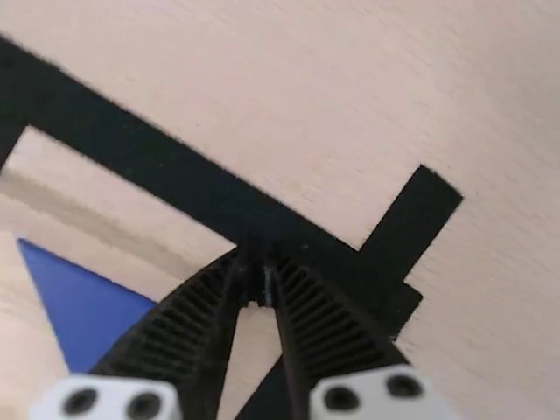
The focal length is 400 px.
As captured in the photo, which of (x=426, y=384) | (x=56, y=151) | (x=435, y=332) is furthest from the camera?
(x=435, y=332)

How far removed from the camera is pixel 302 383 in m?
0.08

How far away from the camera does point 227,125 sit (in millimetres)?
110

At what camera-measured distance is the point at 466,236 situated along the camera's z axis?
0.12 meters

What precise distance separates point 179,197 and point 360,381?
0.07 meters

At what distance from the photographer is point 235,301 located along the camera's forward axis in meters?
0.11

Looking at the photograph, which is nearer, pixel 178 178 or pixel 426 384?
pixel 426 384

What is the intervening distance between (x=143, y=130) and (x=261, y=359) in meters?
0.08

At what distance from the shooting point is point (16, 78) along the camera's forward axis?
102 millimetres

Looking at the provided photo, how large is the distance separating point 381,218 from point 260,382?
0.06m

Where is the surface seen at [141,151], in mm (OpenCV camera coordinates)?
(-36, -14, 109)

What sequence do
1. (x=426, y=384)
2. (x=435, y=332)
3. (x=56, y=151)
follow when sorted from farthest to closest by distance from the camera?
(x=435, y=332) > (x=56, y=151) > (x=426, y=384)

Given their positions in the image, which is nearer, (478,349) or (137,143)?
(137,143)

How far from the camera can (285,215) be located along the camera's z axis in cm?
11.6

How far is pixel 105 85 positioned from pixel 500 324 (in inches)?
5.55

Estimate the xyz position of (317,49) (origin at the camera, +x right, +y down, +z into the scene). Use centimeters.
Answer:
(1.2, -4.2, 10.9)

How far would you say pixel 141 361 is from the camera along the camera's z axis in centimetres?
8.5

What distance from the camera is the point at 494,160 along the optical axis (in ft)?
0.39

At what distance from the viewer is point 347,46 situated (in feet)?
0.36

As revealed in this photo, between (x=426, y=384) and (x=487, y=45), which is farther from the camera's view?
(x=487, y=45)

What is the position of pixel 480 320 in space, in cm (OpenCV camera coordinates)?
(6.7, 3.8, 13.0)

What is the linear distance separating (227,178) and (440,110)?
64 millimetres

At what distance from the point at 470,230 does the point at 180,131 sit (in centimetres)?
9.2
